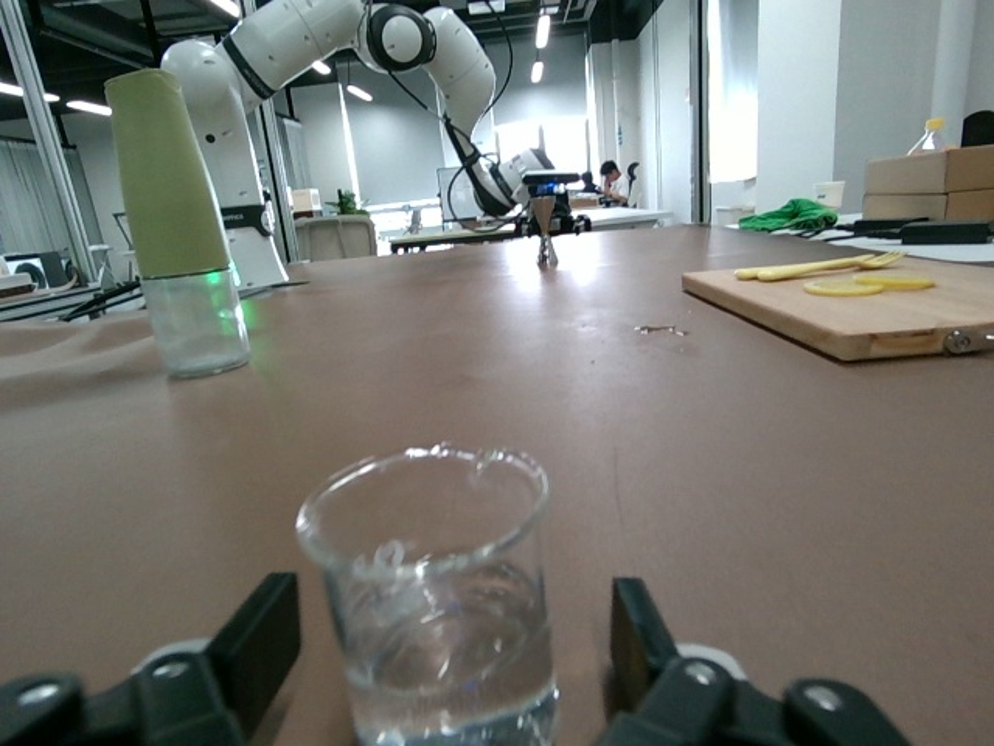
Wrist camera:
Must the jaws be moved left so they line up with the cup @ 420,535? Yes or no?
Yes.
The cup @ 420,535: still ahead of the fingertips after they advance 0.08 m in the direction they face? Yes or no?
No.
